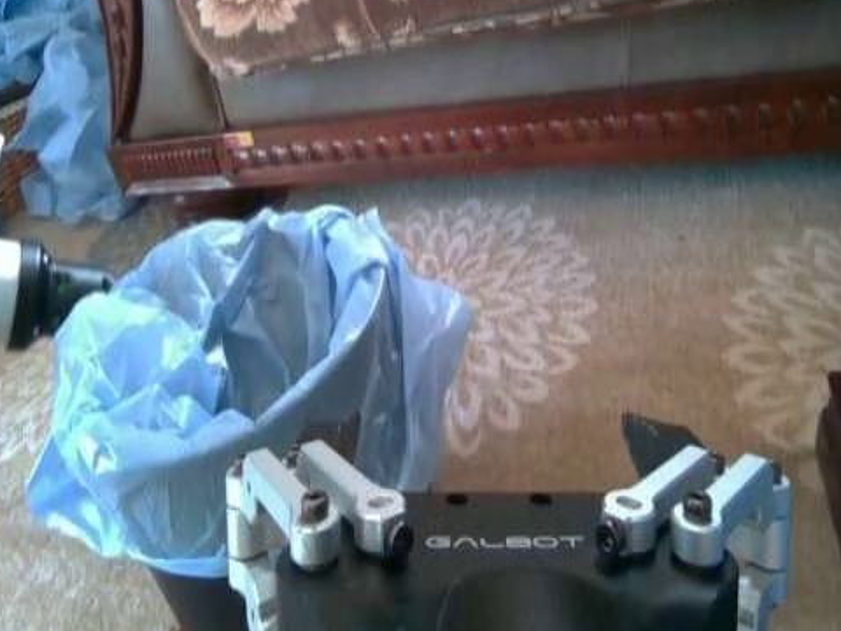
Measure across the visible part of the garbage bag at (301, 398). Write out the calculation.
Real size ≈ 26.6 cm
Opposite edges: (57, 352), (441, 425)
Size in the image = √((441 - 57)² + (425 - 352)²) = 391 px
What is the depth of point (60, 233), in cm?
125.0
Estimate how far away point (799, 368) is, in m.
0.627
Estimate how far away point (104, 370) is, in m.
0.373
